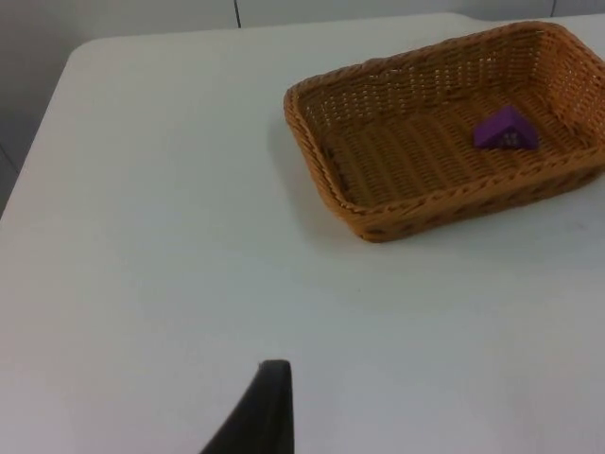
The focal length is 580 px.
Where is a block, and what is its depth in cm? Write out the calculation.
Position in the image: (506, 129)
Edge pixels: (477, 126), (534, 128)
Span in pixels = √((534 - 477)² + (128 - 126)²) = 57 px
Actual span ≈ 5.4 cm
Distance from the camera = focal length · actual span / span in pixels = 580 · 5.4 / 57 = 54.9 cm
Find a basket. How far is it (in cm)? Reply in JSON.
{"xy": [326, 189], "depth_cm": 49.1}
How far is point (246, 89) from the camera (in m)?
0.70
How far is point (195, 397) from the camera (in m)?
0.44
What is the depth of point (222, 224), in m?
0.56
